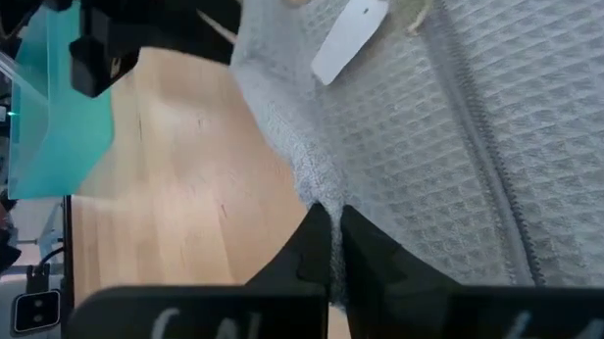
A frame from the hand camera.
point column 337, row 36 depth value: 19.2 cm
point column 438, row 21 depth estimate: 16.0 cm
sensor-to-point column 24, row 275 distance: 42.4 cm
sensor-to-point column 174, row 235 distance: 28.9 cm
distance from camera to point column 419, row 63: 16.2 cm
